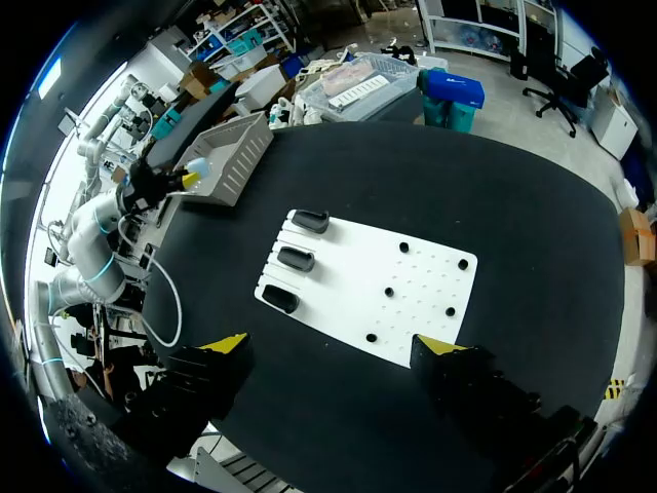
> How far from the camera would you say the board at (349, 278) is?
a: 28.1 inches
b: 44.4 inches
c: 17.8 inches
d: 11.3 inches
d: 11.3 inches
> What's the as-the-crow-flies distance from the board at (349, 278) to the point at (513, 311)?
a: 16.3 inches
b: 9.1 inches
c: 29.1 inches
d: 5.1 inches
b: 9.1 inches
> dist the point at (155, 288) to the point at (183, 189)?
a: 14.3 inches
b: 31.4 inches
a: 14.3 inches
